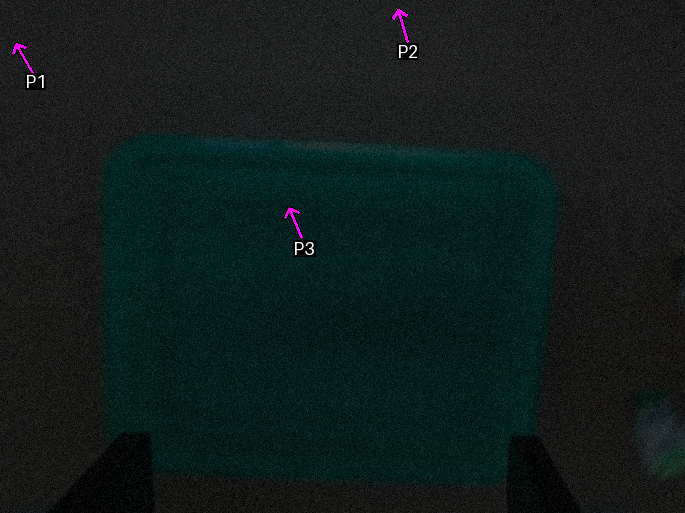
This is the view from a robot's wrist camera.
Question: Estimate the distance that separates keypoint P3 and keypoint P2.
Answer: roughly 16.9 cm

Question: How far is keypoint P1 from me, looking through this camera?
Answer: roughly 44.5 cm

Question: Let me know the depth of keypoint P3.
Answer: roughly 47.1 cm

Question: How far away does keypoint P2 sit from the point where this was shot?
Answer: roughly 43.1 cm

